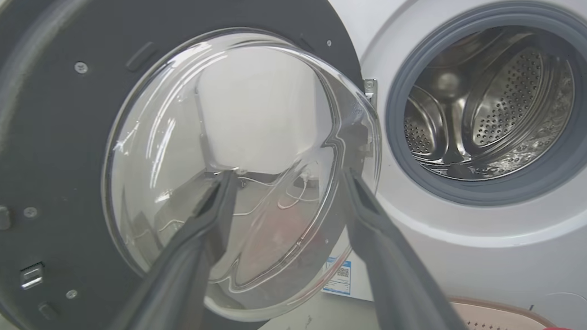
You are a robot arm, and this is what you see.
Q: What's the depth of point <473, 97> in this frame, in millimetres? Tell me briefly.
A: From where the picture was taken, point <473, 97> is about 758mm away.
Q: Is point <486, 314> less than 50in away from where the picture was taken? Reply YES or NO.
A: YES
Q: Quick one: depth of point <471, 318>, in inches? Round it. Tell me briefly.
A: From the viewpoint of this photo, point <471, 318> is 20in away.
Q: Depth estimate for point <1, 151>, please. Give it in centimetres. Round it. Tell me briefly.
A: In this image, the depth of point <1, 151> is roughly 17cm.
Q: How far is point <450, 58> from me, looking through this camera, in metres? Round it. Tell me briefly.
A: Point <450, 58> sits 0.72m from the camera.
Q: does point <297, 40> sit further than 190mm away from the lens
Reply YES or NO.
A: YES
